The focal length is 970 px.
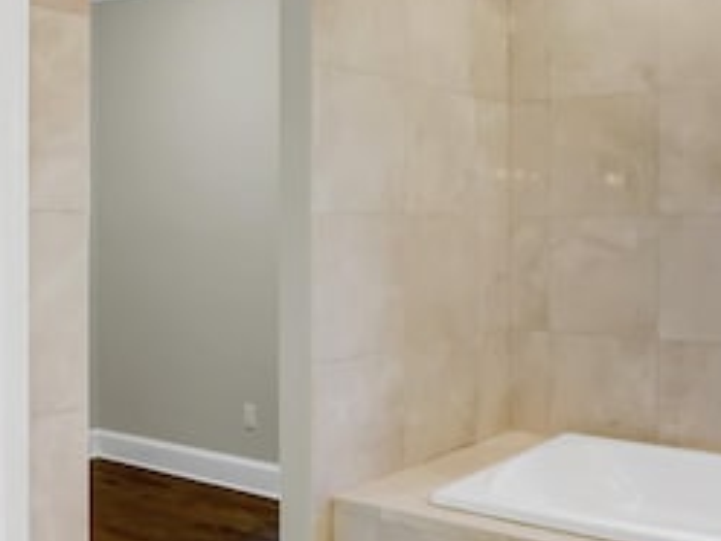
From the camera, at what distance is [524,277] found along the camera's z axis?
373 centimetres

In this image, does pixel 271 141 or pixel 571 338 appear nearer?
pixel 571 338

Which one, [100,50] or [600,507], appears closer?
[600,507]

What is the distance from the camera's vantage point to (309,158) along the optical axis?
2.96 m

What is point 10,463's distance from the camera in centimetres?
205

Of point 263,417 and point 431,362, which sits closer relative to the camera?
point 431,362

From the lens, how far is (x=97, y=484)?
4.94 metres

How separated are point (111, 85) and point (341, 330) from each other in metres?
2.97

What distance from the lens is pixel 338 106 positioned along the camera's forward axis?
303 centimetres

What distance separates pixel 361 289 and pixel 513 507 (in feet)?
2.86

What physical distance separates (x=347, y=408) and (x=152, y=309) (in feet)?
8.07

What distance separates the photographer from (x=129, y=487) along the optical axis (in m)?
4.91

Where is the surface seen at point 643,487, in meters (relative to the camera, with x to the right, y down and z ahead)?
(0.98, 0.75, 3.20)

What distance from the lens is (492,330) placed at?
146 inches

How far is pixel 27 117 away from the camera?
210 centimetres

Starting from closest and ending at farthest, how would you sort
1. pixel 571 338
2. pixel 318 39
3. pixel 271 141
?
pixel 318 39 → pixel 571 338 → pixel 271 141

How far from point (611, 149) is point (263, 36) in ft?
6.39

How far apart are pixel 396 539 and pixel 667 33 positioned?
1969mm

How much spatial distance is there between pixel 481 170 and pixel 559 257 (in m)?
0.44

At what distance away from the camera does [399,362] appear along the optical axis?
10.7ft

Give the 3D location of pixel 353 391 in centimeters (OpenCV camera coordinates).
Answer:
(-2, 39, 307)

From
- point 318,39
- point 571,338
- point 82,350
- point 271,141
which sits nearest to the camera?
point 82,350

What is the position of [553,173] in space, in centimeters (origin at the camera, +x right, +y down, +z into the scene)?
(74, -37, 365)
